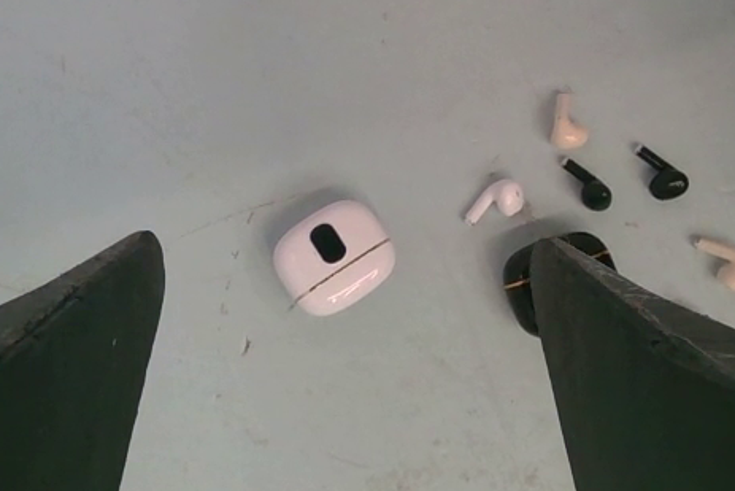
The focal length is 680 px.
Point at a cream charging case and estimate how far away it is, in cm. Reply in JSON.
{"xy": [334, 256], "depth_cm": 31.2}
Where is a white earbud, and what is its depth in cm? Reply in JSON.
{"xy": [502, 194], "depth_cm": 33.5}
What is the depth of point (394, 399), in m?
0.32
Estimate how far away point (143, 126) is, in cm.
34.7
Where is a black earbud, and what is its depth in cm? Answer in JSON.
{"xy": [596, 194], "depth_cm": 33.9}
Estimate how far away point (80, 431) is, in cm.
11.3
